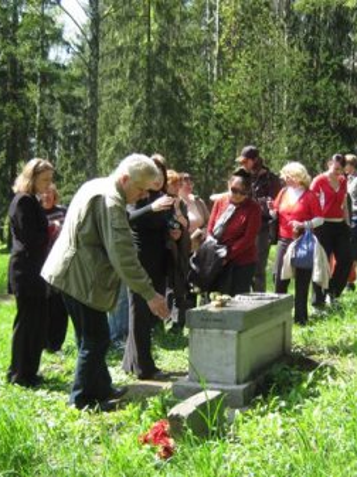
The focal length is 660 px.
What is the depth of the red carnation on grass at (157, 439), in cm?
413.3
